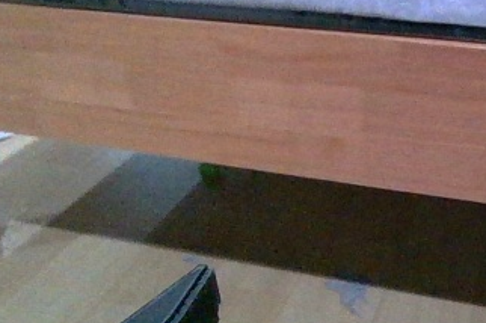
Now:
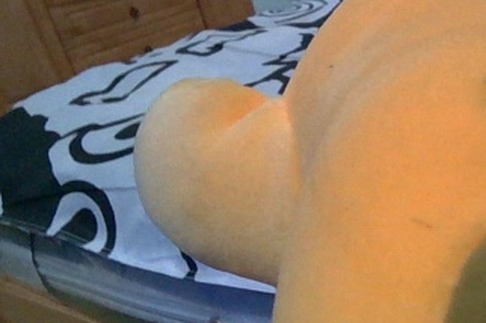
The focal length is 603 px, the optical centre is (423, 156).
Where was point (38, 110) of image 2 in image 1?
out of view
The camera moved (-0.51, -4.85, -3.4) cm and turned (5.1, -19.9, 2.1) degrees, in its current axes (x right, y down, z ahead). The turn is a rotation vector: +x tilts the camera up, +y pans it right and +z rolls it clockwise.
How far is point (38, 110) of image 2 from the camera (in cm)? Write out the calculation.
Same point in image 1: out of view, so can't triangulate
Depth ≈ 52.3 cm
